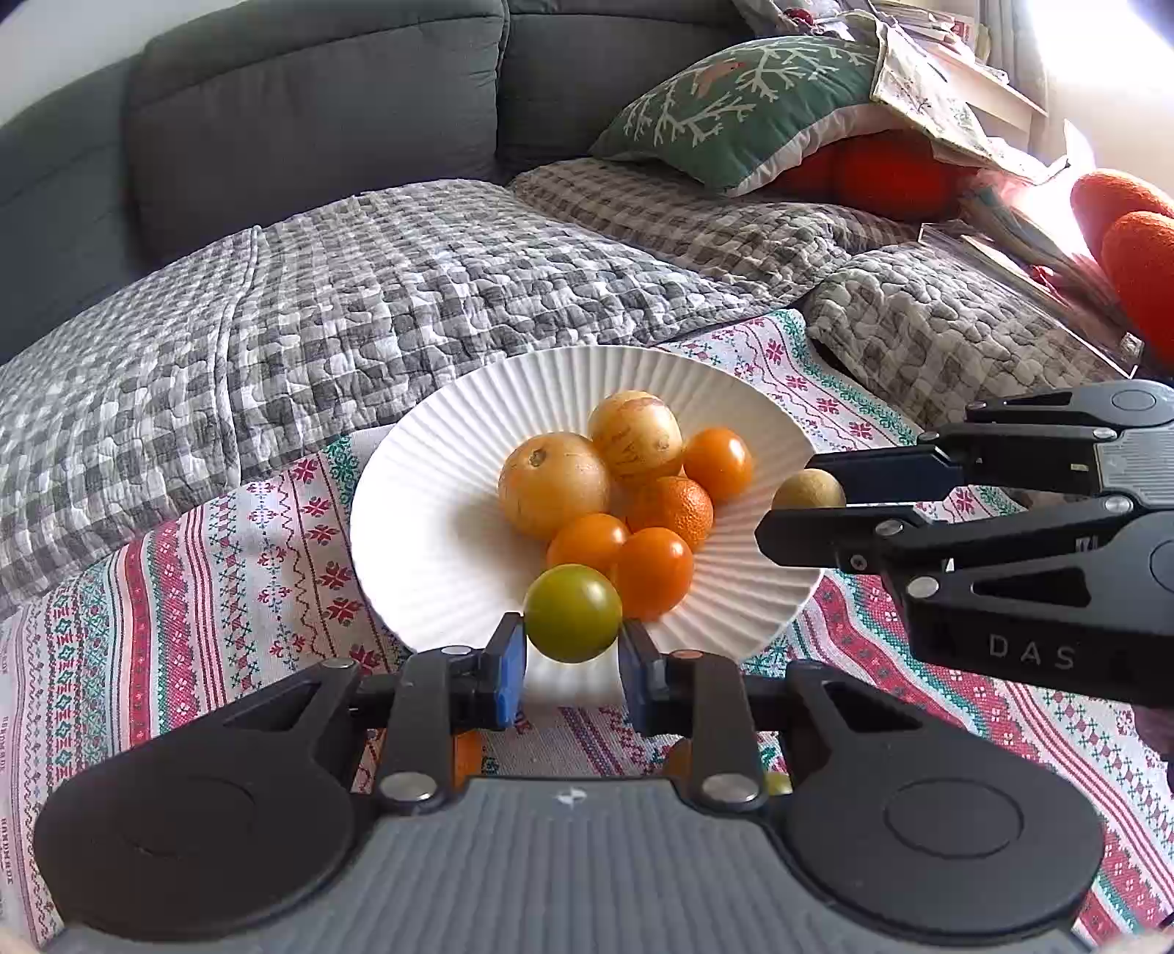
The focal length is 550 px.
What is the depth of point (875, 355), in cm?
33.9
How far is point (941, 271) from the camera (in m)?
0.34
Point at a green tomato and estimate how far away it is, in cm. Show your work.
Location: (573, 613)
Opposite edges: (552, 660), (592, 569)
Size in the image = √((592 - 552)² + (660 - 569)²) = 99 px
Real size ≈ 2.9 cm
Distance = focal length · real size / size in the image = 550 · 2.9 / 99 = 16.1 cm
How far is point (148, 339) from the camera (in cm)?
34.0
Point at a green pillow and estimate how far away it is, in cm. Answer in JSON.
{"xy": [734, 111], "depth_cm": 41.3}
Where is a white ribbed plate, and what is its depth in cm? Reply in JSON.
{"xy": [441, 514], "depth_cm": 25.0}
